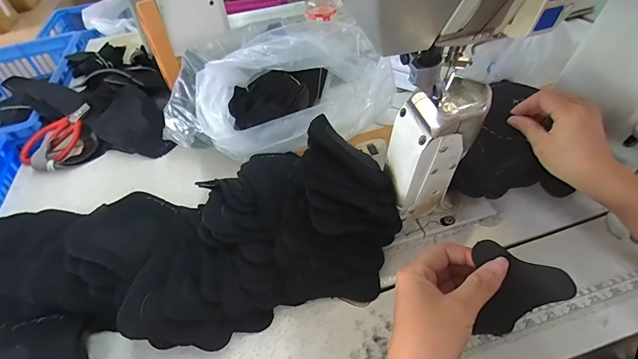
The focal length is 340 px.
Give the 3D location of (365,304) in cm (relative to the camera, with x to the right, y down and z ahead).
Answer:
(5.0, 13.6, 37.9)

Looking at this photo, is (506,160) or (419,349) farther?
(506,160)

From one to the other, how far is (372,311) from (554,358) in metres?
0.17

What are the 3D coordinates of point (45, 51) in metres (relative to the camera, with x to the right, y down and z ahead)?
(-0.756, -0.355, 0.931)

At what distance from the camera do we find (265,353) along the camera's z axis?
0.35m

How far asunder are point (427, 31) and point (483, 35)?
0.05 m

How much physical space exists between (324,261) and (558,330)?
0.783ft

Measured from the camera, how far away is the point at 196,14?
0.76m

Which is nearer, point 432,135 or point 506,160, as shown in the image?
point 432,135

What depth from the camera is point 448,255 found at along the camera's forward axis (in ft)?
0.94

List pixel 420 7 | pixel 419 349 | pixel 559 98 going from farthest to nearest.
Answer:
pixel 559 98
pixel 419 349
pixel 420 7

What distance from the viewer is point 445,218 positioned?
17.00 inches

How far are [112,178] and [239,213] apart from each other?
300 mm

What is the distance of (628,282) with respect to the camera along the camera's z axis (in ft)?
1.25

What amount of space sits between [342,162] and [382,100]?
0.18m

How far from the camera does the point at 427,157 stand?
325 millimetres

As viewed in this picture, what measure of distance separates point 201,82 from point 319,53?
18.2 cm

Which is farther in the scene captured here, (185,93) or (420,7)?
(185,93)

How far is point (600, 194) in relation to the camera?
361 mm

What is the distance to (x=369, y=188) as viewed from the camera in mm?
374

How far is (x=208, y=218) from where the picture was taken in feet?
1.16

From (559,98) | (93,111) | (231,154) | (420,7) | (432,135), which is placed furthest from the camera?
(93,111)

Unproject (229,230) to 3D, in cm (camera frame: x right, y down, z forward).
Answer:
(-9.2, 5.2, 35.4)
